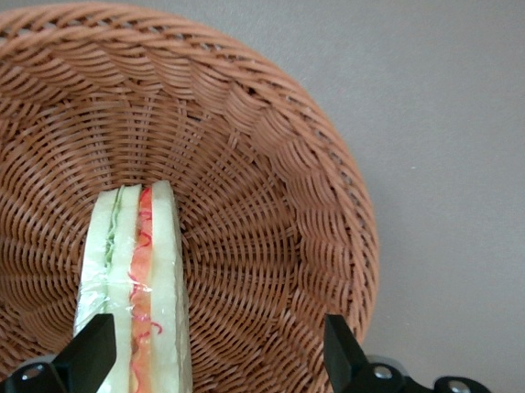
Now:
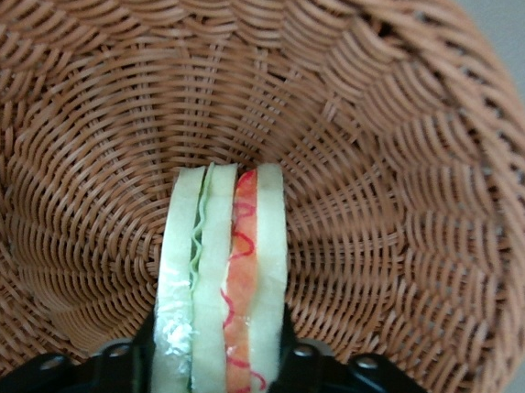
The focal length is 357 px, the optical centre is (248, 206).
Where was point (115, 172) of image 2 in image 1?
[76, 193]
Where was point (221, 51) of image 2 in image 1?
[153, 102]
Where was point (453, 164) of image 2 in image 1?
[311, 173]
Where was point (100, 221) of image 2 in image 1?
[64, 232]
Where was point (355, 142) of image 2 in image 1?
[253, 162]
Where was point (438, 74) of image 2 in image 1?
[285, 116]
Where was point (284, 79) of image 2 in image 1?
[199, 120]
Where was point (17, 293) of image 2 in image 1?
out of view
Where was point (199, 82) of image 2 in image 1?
[138, 124]
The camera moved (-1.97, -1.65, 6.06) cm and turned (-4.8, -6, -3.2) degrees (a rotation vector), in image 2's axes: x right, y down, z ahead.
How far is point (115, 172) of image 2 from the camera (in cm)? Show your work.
Same point in image 1: (76, 193)
Lens distortion: small
Without the rotation = (76, 193) rotated by (4.8, 6, 3.2) degrees = (121, 156)
Disparity in y = 156 - 172 = -16 px
Pixels from centre = 156 - 206 = -50 px
Depth = (focal length * move down - pixels from centre * move ahead) / disparity = (357 * (-1.65) - (-50) * 6.06) / (-16) = (-589.05 - (-303)) / (-16) = -286.05 / (-16) = 17.9 cm
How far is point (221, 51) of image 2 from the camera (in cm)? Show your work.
Same point in image 1: (153, 102)
Lens distortion: small
Without the rotation = (153, 102) rotated by (4.8, 6, 3.2) degrees = (197, 67)
Disparity in x = 197 - 221 = -24 px
Pixels from centre = 197 - 248 = -51 px
Depth = (focal length * move right - pixels from centre * move ahead) / disparity = (357 * (-1.97) - (-51) * 6.06) / (-24) = (-703.29 - (-309.06)) / (-24) = -394.23 / (-24) = 16.4 cm
